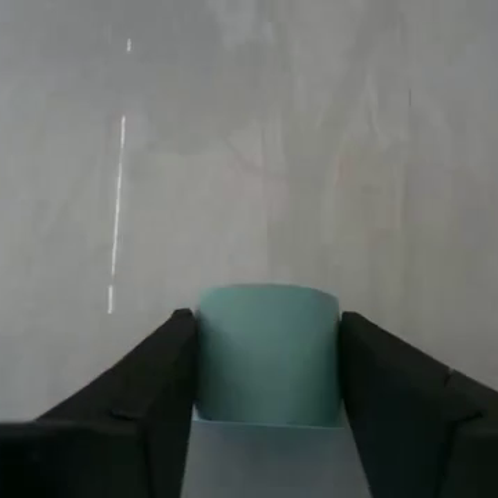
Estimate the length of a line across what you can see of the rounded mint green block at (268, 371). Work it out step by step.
Actual size ~ 2.8 cm
Edge pixels: (268, 285), (268, 423)
Size in pixels = 423 - 285 = 138 px
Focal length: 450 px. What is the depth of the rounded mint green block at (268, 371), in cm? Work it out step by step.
Distance from the camera = focal length * actual size / size in pixels = 450 * 2.8 / 138 = 9.1 cm
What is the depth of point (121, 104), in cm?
12.3
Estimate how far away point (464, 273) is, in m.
0.11
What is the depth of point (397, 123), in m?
0.12
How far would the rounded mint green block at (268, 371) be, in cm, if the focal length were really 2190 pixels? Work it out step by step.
Distance from the camera = focal length * actual size / size in pixels = 2190 * 2.8 / 138 = 44.4 cm
